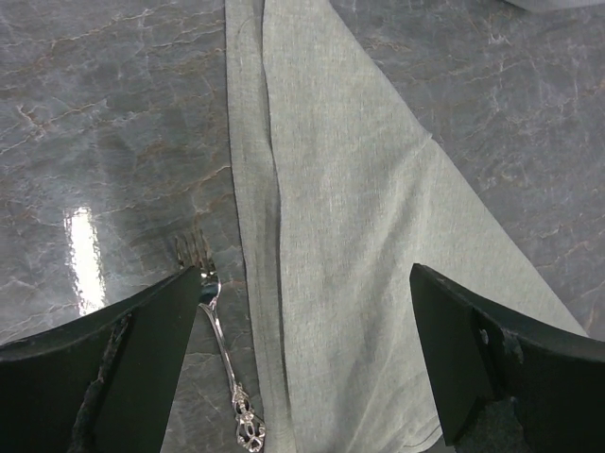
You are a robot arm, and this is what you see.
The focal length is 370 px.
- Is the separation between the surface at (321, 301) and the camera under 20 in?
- Yes.
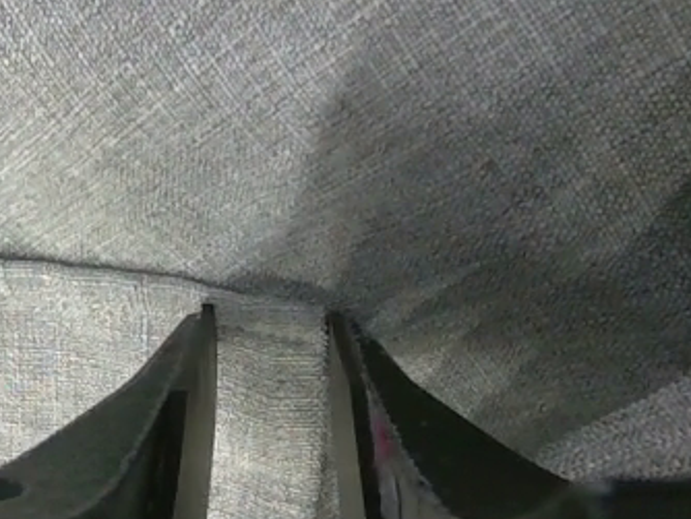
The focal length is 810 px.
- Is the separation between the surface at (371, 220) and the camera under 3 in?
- No.
